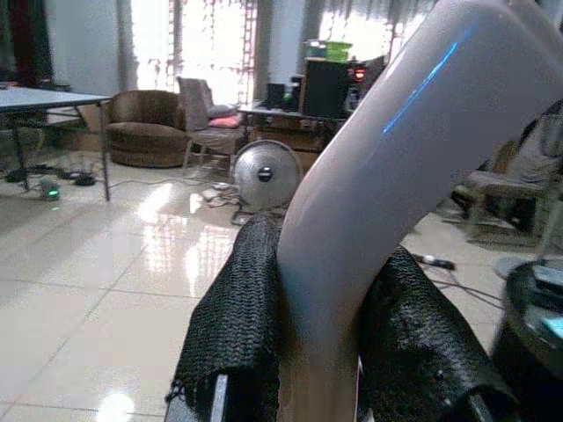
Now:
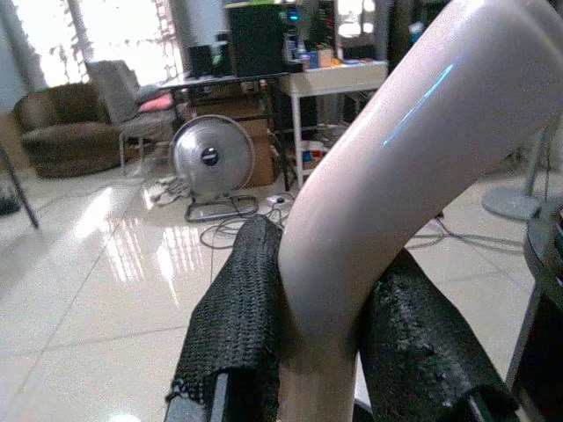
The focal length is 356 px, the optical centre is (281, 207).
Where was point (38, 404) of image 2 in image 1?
[104, 326]
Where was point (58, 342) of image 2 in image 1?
[120, 288]
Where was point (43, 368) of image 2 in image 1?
[108, 303]
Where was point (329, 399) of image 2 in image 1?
on the gripper
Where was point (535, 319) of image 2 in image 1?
[501, 346]
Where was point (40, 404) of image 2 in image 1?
[105, 326]
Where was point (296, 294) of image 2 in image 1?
moved
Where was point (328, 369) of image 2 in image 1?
on the gripper
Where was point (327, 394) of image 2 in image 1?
on the gripper
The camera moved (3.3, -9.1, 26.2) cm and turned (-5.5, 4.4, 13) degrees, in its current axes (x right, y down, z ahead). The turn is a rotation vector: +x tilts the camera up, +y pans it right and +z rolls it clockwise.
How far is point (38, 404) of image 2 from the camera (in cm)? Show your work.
Same point in image 1: (104, 326)
Lens distortion: small
Corrected for the turn = (104, 326) rotated by (5.5, -4.4, -13) degrees = (103, 333)
Disparity in y = 333 - 404 = -71 px
Pixels from centre = 333 - 207 = 126 px
Depth = (focal length · move down - pixels from centre · move ahead) / disparity = (356 · (-9.1) - 126 · 26.2) / (-71) = (-3239.6 - 3301.2) / (-71) = -6540.8 / (-71) = 92.1 cm
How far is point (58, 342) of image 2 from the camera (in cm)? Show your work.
Same point in image 1: (120, 288)
Lens distortion: small
Corrected for the turn = (120, 288) rotated by (5.5, -4.4, -13) degrees = (109, 293)
Disparity in x = 109 - 58 = 51 px
Pixels from centre = 109 - 281 = -172 px
Depth = (focal length · move right - pixels from centre · move ahead) / disparity = (356 · 3.3 - (-172) · 26.2) / 51 = (1174.8 - (-4506.4)) / 51 = 5681.2 / 51 = 111.4 cm
